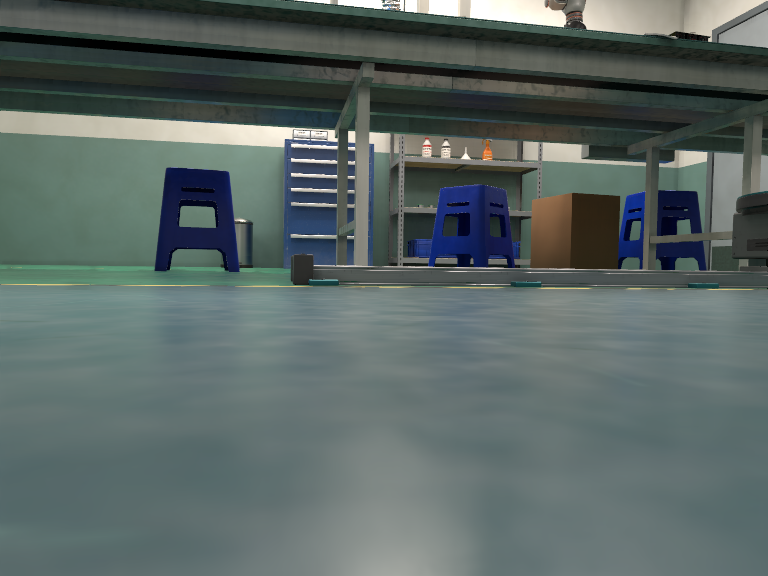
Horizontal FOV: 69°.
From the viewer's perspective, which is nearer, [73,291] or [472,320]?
[472,320]

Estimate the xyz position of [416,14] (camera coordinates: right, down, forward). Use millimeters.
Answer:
(91, -765, 1569)

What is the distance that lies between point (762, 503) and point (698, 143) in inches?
126.31

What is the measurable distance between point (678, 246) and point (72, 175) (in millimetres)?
4257

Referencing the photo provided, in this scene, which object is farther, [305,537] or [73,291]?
[73,291]

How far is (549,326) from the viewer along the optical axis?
0.42 meters

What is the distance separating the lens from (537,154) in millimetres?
5061

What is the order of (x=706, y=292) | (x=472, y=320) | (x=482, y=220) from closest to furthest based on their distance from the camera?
(x=472, y=320), (x=706, y=292), (x=482, y=220)

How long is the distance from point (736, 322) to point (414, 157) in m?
4.09

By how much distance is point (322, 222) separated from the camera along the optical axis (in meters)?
4.27

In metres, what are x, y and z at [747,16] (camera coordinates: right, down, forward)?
(2.913, -2.176, 4.497)

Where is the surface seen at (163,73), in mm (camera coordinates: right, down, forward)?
(-757, -736, 1927)

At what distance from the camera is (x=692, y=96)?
208.5cm

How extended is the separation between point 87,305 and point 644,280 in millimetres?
1145

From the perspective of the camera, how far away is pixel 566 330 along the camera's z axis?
1.287ft

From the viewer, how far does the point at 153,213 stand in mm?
4479

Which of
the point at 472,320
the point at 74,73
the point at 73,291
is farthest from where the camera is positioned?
the point at 74,73

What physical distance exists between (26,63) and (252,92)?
0.73 m

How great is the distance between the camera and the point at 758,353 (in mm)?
298

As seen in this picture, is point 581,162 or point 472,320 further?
point 581,162

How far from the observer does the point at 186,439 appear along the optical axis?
140 millimetres

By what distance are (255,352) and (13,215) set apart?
4916 mm

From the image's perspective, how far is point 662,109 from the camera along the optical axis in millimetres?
2274
